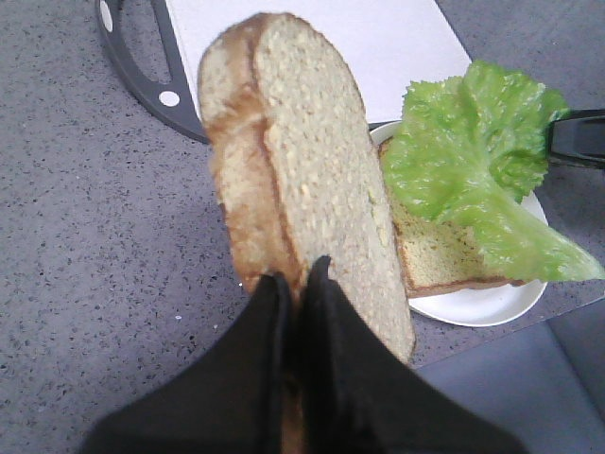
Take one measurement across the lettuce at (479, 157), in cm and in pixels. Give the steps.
Physical size ≈ 13.9 cm
Edge pixels: (462, 77), (506, 275)
Size in pixels = √((506 − 462)² + (275 − 77)²) = 203 px
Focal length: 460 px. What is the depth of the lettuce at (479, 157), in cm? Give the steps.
Depth = focal length × physical size / size in pixels = 460 × 13.9 / 203 = 31.5 cm
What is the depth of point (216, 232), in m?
0.336
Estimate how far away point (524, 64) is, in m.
0.533
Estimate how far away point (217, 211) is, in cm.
34.5
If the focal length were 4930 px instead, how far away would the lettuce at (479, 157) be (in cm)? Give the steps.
Depth = focal length × physical size / size in pixels = 4930 × 13.9 / 203 = 337.6 cm
